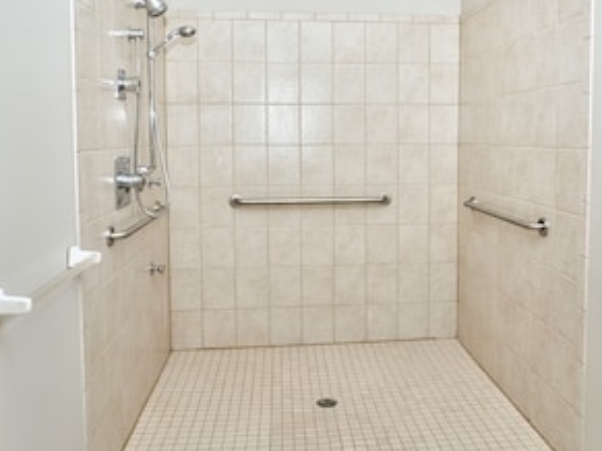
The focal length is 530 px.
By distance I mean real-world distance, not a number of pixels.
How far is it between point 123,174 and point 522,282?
1.75 meters

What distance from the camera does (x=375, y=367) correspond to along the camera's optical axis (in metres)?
2.91

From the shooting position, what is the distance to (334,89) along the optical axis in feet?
9.78

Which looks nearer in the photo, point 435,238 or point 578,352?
point 578,352

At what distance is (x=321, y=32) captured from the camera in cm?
292

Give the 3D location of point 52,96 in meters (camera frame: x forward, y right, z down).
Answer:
(1.52, -0.69, -0.37)

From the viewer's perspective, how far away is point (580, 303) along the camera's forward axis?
6.09 feet

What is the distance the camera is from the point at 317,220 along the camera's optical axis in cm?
311

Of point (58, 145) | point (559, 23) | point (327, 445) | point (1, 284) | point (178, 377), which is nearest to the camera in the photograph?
point (1, 284)

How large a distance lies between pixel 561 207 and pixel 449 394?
1.12 metres

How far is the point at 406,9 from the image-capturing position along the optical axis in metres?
2.95

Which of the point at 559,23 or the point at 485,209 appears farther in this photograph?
the point at 485,209

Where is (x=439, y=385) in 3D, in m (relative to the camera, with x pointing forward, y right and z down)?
(2.67, 0.71, 0.78)

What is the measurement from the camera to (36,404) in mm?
1494

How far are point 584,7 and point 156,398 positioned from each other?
8.15ft

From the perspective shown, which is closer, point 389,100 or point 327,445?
point 327,445

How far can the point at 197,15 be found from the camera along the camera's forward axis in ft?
9.52

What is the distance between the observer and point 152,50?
2.51 m

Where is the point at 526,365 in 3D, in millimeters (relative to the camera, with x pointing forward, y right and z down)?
(2298, 995, 598)

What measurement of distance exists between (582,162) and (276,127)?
5.62 ft

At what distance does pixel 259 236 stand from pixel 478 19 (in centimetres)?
172

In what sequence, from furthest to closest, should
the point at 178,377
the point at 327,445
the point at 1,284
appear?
the point at 178,377 > the point at 327,445 > the point at 1,284

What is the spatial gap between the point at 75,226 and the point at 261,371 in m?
1.51
